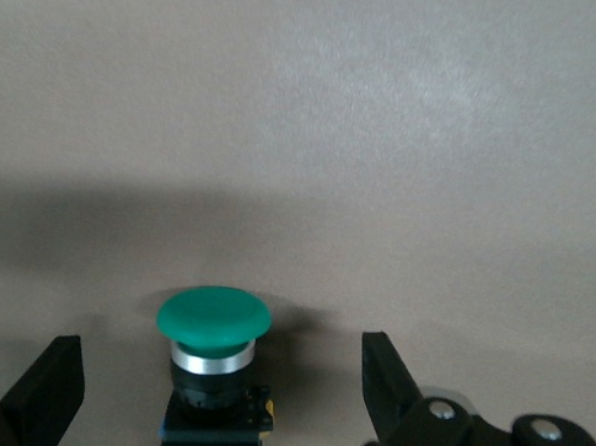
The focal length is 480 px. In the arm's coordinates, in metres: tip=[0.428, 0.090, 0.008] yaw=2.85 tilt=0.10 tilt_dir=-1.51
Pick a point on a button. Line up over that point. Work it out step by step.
Button: pixel (214, 322)
Where the gripper would land: (222, 343)
Error right in the image ≈ -0.001 m
Error up in the image ≈ 0.011 m
Image right, in the arm's axes = (cos(yaw), sin(yaw)) = (cos(2.85), sin(2.85)) = (-0.958, 0.287)
Image up, in the arm's axes = (-sin(yaw), cos(yaw)) = (-0.287, -0.958)
Move = error right * image right + error up * image up = -0.001 * (-0.958, 0.287) + 0.011 * (-0.287, -0.958) = (-0.002, -0.011) m
Target = tip + move = (0.428, 0.090) + (-0.002, -0.011) = (0.426, 0.079) m
Length of the move = sqrt((-0.002)^2 + (-0.011)^2) = 0.011 m
Already lined up (within 0.02 m)? 0.011 < 0.02, so yes
